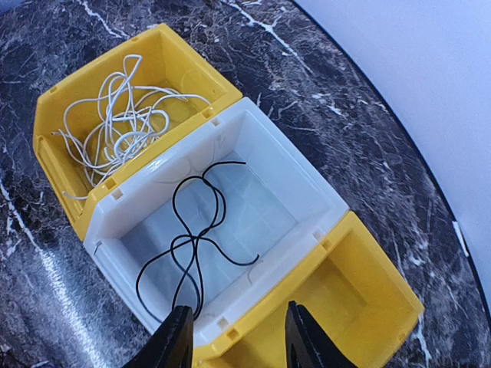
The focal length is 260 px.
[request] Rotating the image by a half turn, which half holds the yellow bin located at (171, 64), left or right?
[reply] right
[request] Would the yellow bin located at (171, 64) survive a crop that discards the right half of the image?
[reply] yes
